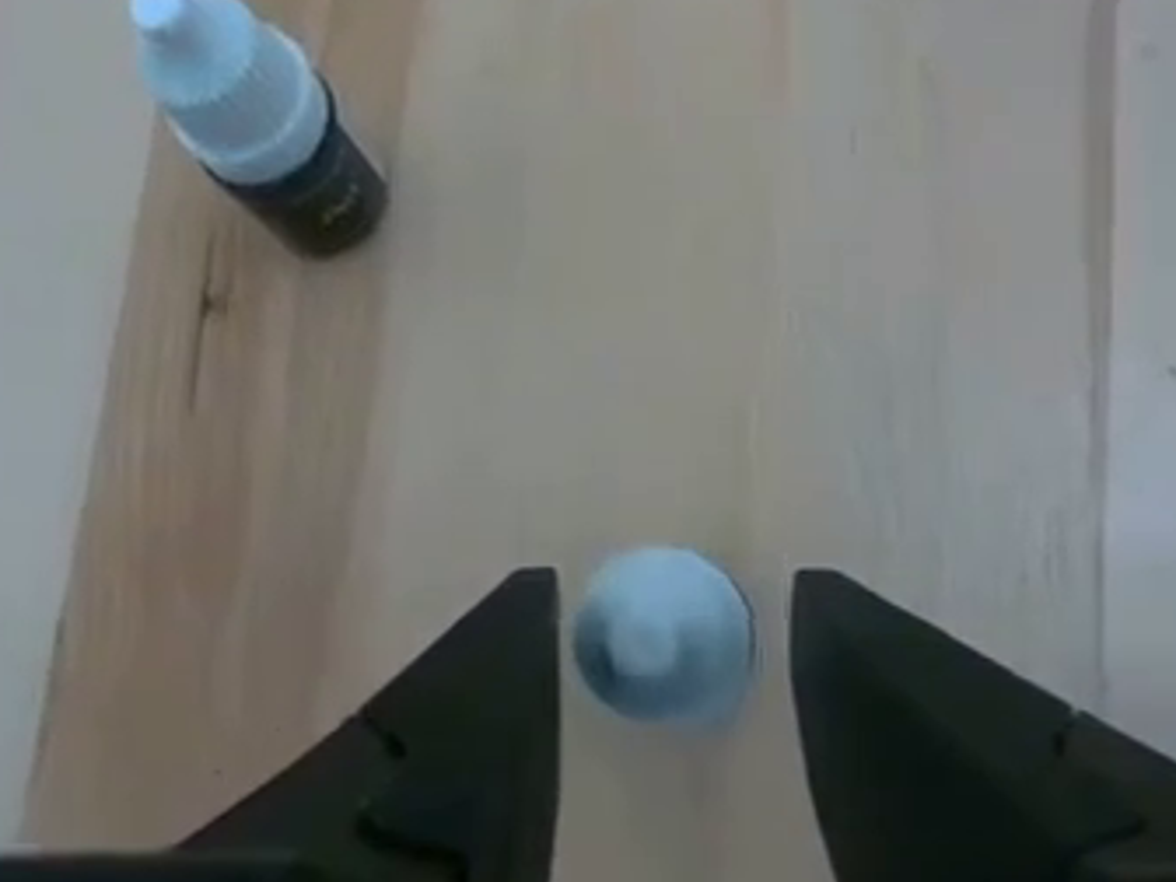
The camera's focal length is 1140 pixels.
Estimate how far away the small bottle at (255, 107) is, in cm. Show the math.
True size ≈ 1.7 cm
Opposite edges: (193, 152), (313, 68)
Size in the image = √((313 - 193)² + (152 - 68)²) = 146 px
Distance from the camera = focal length · true size / size in the image = 1140 · 1.7 / 146 = 13.3 cm
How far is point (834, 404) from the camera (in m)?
0.14
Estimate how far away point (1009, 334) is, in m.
0.14
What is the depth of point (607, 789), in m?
0.14
